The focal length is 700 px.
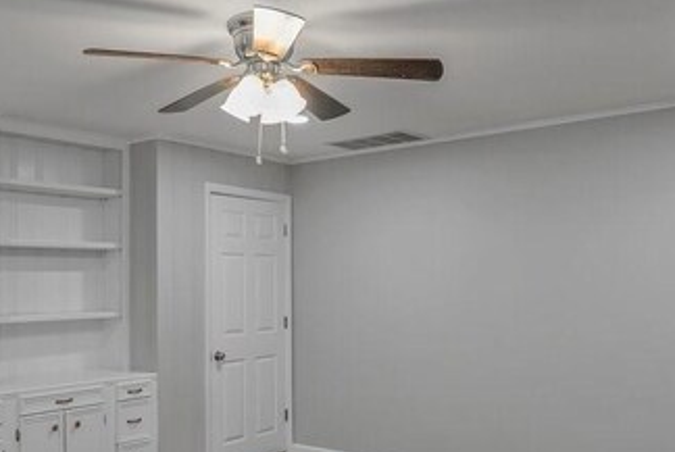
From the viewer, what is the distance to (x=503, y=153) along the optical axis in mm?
5074

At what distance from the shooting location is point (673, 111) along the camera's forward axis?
440 centimetres

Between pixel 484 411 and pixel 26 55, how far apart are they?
369 centimetres

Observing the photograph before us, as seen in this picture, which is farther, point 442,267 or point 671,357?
point 442,267

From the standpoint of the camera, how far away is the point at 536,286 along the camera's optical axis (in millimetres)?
4854

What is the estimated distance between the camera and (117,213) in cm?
515

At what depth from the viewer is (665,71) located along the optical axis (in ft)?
12.5

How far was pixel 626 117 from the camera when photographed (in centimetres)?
458

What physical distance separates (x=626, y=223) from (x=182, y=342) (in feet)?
10.2

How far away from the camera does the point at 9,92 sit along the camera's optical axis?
388 cm

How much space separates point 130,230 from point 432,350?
2.43m

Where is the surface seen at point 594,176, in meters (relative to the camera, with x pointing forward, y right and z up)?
(4.68, 1.62, 0.30)

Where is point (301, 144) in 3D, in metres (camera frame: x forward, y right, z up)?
(5.42, -0.29, 0.60)

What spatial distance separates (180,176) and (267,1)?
2659 mm

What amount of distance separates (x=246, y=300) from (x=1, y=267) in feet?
6.30

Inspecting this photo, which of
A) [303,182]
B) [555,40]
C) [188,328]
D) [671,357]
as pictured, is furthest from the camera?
[303,182]

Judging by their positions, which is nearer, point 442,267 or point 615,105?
point 615,105

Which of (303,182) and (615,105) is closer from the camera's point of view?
(615,105)

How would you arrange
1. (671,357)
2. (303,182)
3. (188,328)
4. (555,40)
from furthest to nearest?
(303,182) → (188,328) → (671,357) → (555,40)

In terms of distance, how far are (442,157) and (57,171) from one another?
2.81 meters

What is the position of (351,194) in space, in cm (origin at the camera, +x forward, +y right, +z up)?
(583, 10, 24)

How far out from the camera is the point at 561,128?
483cm

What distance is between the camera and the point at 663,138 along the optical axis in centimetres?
443
